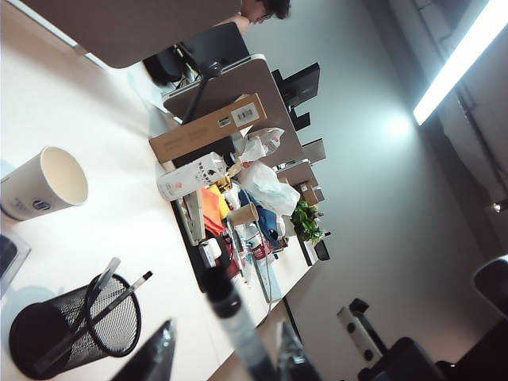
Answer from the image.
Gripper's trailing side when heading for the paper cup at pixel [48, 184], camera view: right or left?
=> Right.
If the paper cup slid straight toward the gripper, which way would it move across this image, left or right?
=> Right.
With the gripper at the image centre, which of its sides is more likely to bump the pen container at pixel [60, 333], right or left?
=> Left.
